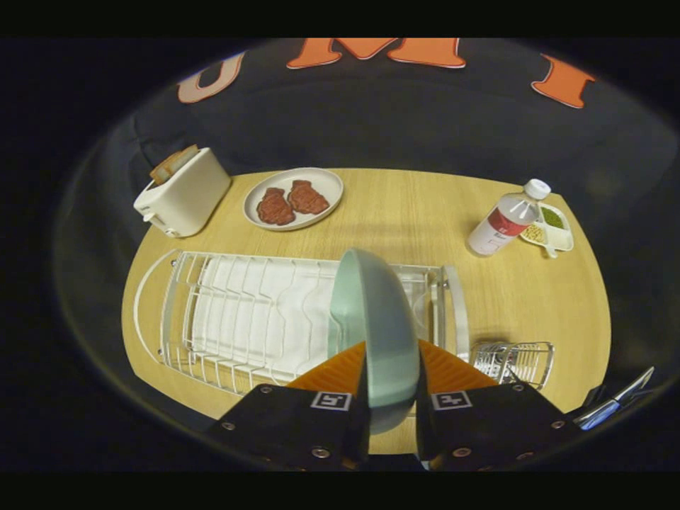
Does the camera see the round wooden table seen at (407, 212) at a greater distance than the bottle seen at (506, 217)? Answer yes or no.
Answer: yes
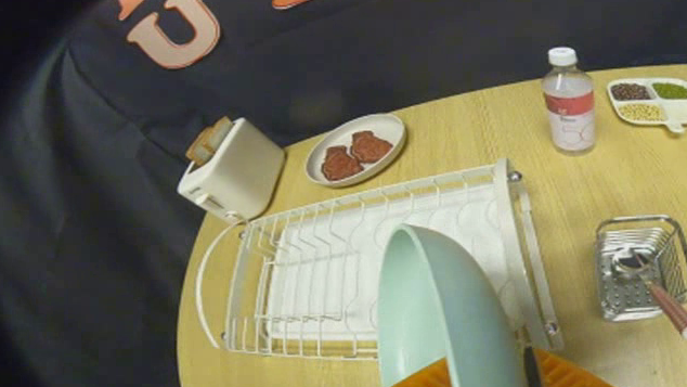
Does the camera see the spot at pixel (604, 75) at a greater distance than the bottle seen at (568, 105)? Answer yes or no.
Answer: yes
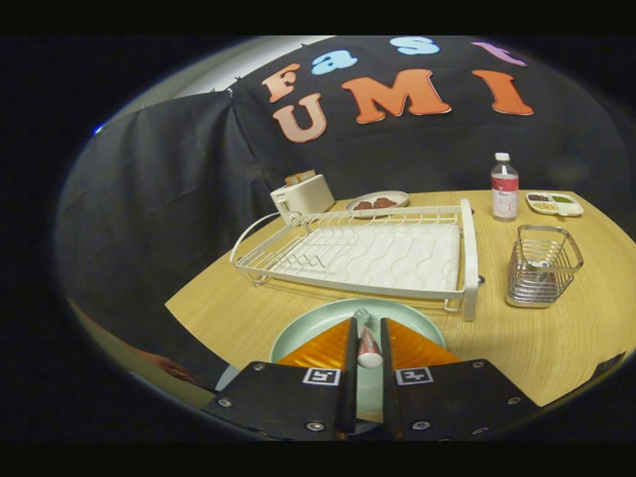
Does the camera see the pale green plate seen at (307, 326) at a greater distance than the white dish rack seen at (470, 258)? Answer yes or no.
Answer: yes
